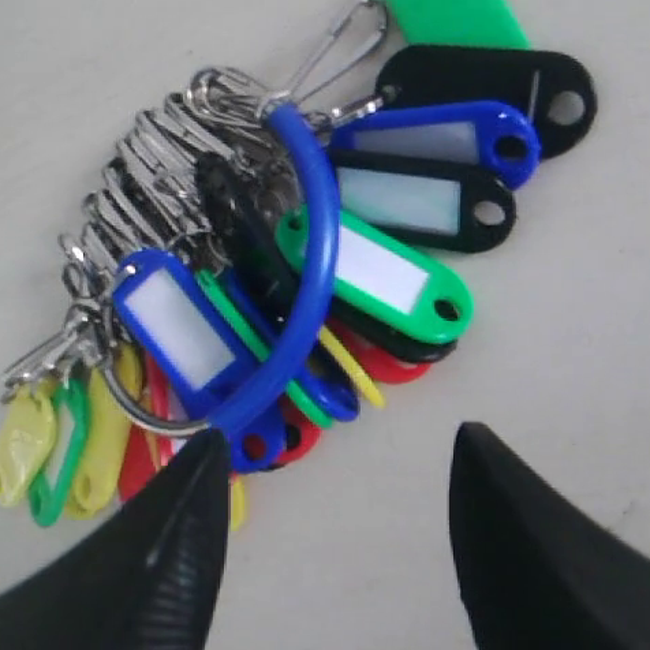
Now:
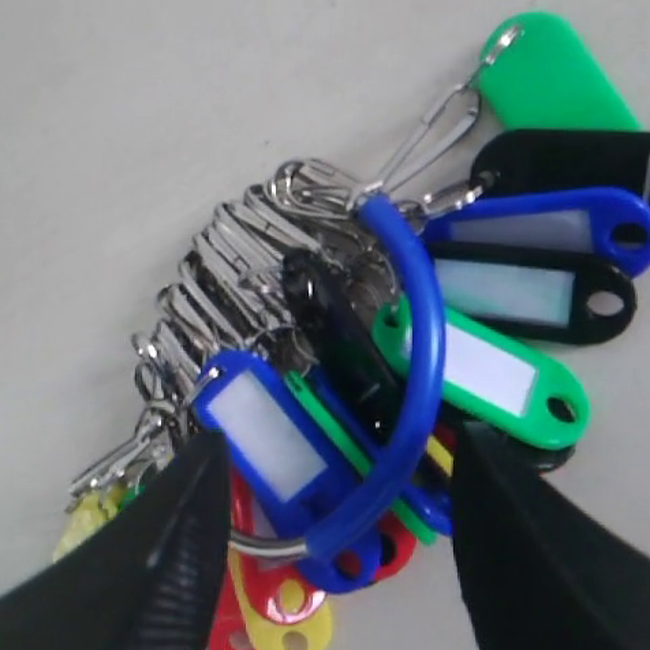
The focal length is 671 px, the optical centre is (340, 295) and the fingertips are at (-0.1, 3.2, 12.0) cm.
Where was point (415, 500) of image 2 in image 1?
[310, 386]
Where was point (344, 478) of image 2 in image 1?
[247, 366]
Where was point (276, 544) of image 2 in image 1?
[187, 425]
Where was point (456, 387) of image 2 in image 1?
[351, 286]
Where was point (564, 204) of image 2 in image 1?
[453, 116]
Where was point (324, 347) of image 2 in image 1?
[236, 250]
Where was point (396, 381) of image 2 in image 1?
[294, 278]
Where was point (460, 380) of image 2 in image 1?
[356, 280]
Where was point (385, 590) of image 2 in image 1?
[293, 476]
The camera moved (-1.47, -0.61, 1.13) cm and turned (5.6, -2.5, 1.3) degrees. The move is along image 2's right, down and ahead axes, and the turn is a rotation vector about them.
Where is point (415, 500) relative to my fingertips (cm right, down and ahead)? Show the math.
Match in image 1: (310, 386)
Lens distortion: small
With the camera's turn undone = (310, 386) rotated by (-5.6, 2.5, -1.3) degrees = (342, 454)
Shift in x = 342 - 415 = -73 px
Pixels from centre = 342 - 340 = 2 px
Depth = (focal length * move right - pixels from centre * move ahead) / shift = (671 * (-1.47) - 2 * 1.13) / (-73) = (-986.37 - 2.26) / (-73) = -988.63 / (-73) = 13.5 cm
Right of the camera = (x - centre x) * depth / focal length = (415 - 340) * 13.5 / 671 = 1.5 cm
Down from the camera = (y - centre y) * depth / focal length = (500 - 295) * 13.5 / 671 = 4.1 cm
Offset = (right, down, depth) - fingertips = (1.5, 4.1, 13.5) - (-0.1, 3.2, 12.0) = (1.6, 0.9, 1.5) cm
Would the fingertips close on that exact spot? maybe
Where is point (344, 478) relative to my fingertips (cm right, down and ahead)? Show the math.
Match in image 1: (247, 366)
Lens distortion: small
With the camera's turn undone = (247, 366) rotated by (-5.6, 2.5, -1.3) degrees = (278, 434)
Shift in x = 278 - 344 = -66 px
Pixels from centre = 278 - 340 = -62 px
Depth = (focal length * move right - pixels from centre * move ahead) / shift = (671 * (-1.47) - (-62) * 1.13) / (-66) = (-986.37 - (-70.06)) / (-66) = -916.31 / (-66) = 13.9 cm
Right of the camera = (x - centre x) * depth / focal length = (344 - 340) * 13.9 / 671 = 0.1 cm
Down from the camera = (y - centre y) * depth / focal length = (478 - 295) * 13.9 / 671 = 3.8 cm
Offset = (right, down, depth) - fingertips = (0.1, 3.8, 13.9) - (-0.1, 3.2, 12.0) = (0.2, 0.6, 1.9) cm
Would the fingertips close on that exact spot? no
